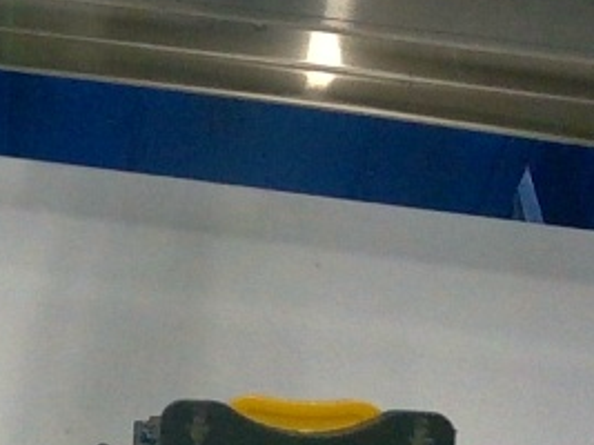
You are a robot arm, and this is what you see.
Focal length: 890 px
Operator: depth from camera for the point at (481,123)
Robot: ~35.1 cm
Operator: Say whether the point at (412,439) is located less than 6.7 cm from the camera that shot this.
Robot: No
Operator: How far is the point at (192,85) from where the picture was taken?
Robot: ~32.9 cm
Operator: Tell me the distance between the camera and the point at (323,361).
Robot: ~36.4 cm
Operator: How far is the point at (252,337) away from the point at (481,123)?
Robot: ~12.2 cm
